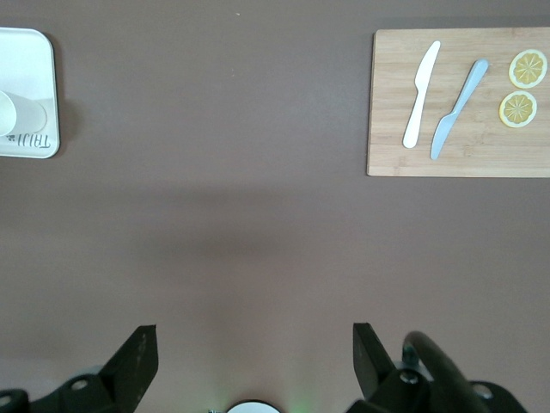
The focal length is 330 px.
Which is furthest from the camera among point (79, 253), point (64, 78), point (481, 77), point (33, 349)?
point (33, 349)

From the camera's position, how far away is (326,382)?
680 millimetres

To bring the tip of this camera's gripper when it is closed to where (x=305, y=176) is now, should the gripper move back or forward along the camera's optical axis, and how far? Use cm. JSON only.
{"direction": "forward", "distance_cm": 43.8}

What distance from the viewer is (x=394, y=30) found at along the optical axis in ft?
1.762

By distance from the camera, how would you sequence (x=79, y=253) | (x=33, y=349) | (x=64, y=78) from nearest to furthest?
1. (x=64, y=78)
2. (x=79, y=253)
3. (x=33, y=349)

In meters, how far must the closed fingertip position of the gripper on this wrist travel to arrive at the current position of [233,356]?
0.577

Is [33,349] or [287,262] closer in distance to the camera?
[287,262]

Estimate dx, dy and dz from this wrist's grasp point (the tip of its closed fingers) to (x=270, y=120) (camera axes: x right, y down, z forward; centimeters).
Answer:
(-0.1, -21.4, 42.1)

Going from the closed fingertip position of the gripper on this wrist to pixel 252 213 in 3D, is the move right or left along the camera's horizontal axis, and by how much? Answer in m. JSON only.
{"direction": "left", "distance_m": 0.035}

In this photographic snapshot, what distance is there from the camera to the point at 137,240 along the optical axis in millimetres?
642

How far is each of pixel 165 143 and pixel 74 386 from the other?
0.548 metres

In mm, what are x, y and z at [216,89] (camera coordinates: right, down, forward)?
(-105, -207, 579)

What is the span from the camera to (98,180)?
623mm

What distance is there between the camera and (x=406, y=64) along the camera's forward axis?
545 mm

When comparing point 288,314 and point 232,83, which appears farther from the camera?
point 288,314

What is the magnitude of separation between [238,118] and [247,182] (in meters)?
0.115

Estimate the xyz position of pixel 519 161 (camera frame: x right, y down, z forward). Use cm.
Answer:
(41.8, -8.0, 56.7)

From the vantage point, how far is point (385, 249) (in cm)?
61.9

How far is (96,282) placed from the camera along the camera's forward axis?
66.5 centimetres

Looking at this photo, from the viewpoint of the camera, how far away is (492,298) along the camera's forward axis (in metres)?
0.626

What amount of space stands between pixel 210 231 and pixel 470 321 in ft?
1.733

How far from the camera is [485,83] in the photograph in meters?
0.544

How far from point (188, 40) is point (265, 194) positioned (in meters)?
0.297

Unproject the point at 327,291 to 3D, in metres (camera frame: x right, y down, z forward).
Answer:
(0.098, 0.161, 0.641)

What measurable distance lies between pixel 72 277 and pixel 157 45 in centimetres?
47.9

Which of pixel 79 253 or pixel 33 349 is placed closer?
pixel 79 253

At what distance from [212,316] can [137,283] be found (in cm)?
16.4
